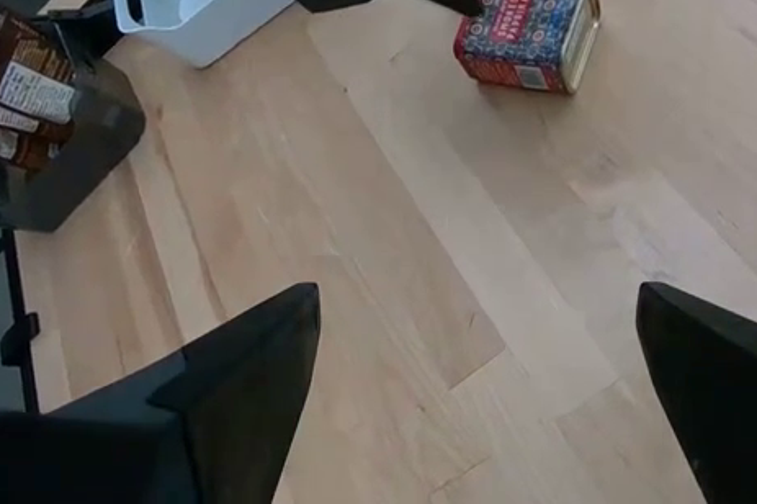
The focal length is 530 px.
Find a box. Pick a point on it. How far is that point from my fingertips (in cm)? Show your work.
Where the fingertips would meet: at (477, 300), depth ≈ 10.9 cm
Box: at (522, 46), depth ≈ 34.0 cm
Ahead = object depth − fingertip depth = 34.0 − 10.9 = 23.1 cm
Right of the fingertips ≈ 5.1 cm
Down from the fingertips ≈ -12.4 cm
Distance = √(ahead² + right² + down²) = √(23.1² + 5.1² + (-12.4)²) = 26.7 cm
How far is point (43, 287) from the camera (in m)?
0.553
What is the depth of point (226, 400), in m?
0.067
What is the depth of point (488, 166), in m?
0.377
